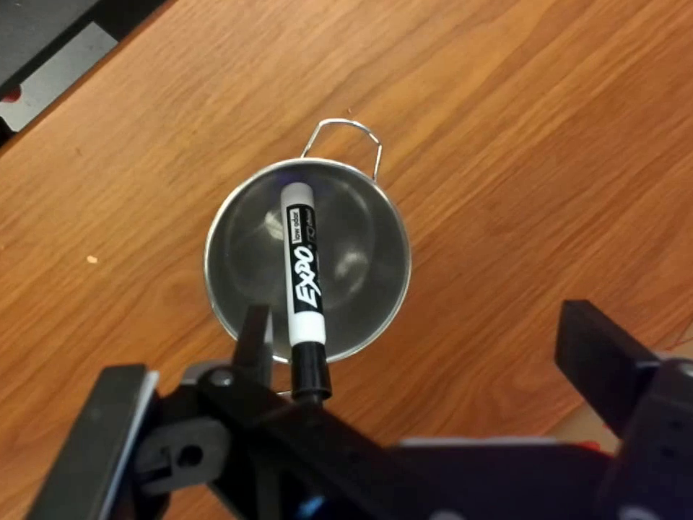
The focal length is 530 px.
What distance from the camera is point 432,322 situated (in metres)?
0.318

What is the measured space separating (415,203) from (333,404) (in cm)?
13.0

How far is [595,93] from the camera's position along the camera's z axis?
0.304 metres

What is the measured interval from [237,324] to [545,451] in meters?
0.179

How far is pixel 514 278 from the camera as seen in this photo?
1.047 ft

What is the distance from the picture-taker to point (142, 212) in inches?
11.28

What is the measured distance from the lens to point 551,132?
30.5 cm

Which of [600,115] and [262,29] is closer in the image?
[262,29]

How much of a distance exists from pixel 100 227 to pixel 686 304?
35.0cm

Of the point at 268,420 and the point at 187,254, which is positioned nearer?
the point at 268,420

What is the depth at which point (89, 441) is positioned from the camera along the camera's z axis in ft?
0.284

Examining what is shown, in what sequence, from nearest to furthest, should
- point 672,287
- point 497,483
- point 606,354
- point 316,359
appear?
1. point 497,483
2. point 606,354
3. point 316,359
4. point 672,287

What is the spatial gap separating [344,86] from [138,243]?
0.142 m

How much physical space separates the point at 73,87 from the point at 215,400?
0.239 metres

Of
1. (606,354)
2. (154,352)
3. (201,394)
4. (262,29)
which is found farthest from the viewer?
(154,352)

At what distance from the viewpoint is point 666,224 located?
0.324 metres

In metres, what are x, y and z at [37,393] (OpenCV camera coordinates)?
(-0.177, 0.077, 0.297)

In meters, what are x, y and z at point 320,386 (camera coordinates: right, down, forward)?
(-0.011, 0.051, 0.213)

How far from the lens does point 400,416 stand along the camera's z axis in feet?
1.074

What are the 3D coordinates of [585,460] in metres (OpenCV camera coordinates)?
(0.039, 0.033, 0.088)

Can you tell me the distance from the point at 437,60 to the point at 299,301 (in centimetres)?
15.4

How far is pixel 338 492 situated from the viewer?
0.076 metres

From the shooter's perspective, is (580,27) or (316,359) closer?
(316,359)
